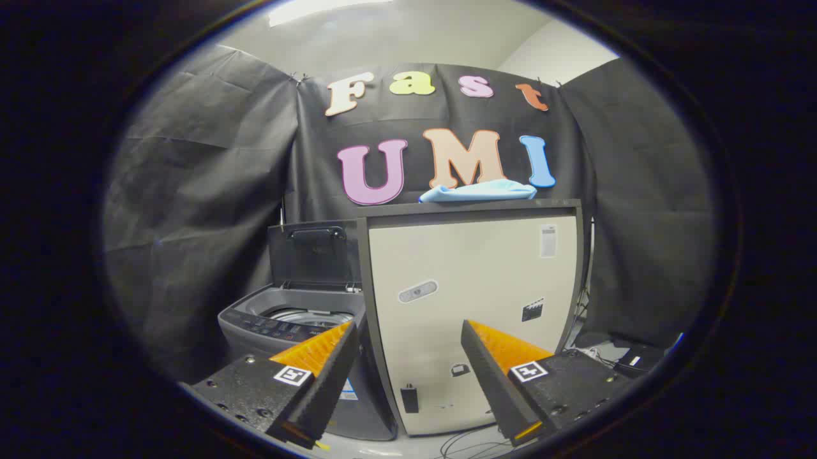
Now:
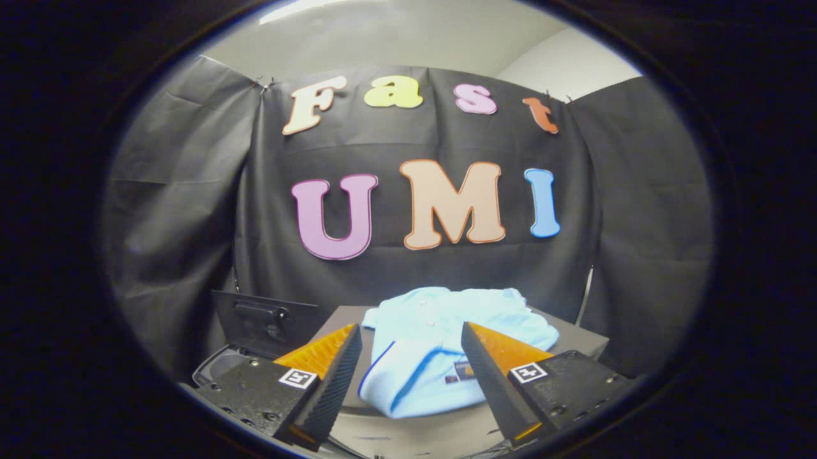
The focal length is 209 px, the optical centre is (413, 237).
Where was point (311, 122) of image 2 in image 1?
[349, 106]
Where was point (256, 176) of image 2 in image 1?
[304, 148]
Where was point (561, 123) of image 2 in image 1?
[551, 103]
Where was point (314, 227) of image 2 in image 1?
[357, 180]
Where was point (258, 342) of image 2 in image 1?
[304, 271]
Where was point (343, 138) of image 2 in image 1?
[377, 116]
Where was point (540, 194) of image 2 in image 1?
[534, 154]
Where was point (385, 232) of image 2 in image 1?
[414, 180]
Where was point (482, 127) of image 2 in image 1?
[483, 107]
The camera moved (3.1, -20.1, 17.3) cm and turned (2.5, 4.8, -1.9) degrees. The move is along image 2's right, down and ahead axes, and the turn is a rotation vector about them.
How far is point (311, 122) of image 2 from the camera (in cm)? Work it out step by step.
Match in image 1: (349, 106)
Lens distortion: too large to triangulate
Depth ≈ 57.8 cm
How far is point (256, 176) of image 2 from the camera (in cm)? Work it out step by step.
Match in image 1: (304, 148)
Lens distortion: too large to triangulate
Depth ≈ 58.2 cm
